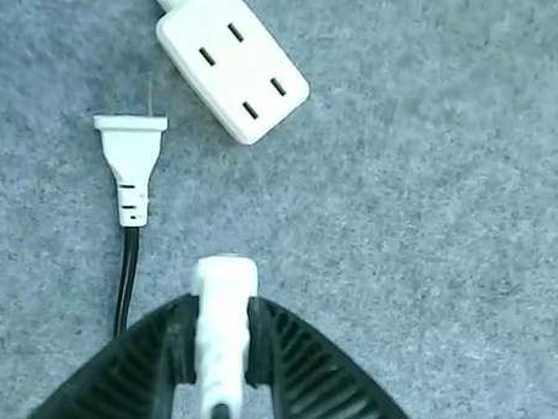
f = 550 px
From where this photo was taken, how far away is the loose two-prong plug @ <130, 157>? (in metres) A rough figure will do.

0.19 m from the camera.

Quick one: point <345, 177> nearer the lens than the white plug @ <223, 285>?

nope

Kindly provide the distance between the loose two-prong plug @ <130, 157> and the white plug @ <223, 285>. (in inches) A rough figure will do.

About 3 in apart.

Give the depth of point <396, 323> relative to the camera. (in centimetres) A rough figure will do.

Depth: 23 cm.

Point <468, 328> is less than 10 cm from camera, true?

nope

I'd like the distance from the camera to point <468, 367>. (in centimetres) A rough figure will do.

Somewhere near 25 cm.

